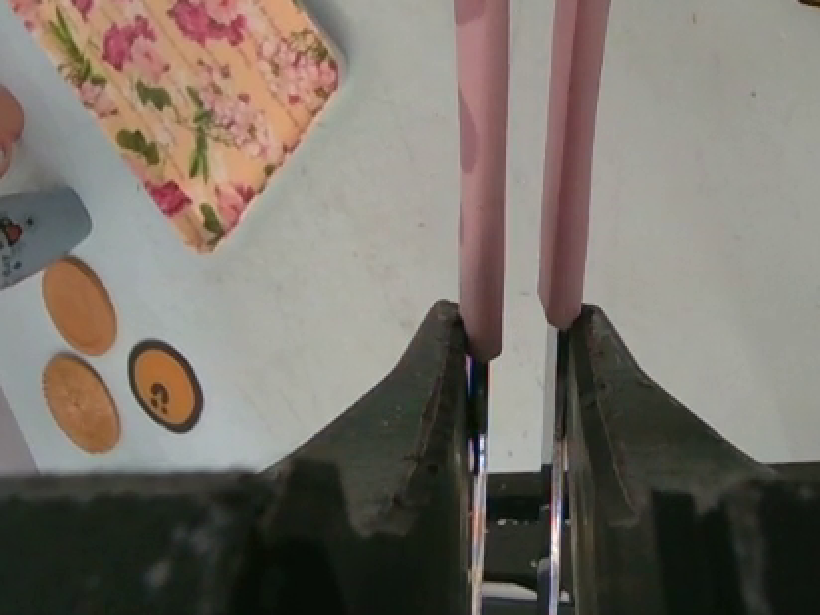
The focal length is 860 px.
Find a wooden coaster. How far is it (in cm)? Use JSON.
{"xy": [74, 391], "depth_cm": 77.5}
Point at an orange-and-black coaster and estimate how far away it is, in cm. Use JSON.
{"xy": [162, 377], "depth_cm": 70.3}
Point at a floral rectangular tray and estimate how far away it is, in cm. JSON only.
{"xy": [198, 62], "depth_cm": 56.3}
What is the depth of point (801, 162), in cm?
39.2
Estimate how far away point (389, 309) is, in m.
0.552
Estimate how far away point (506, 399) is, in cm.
52.6
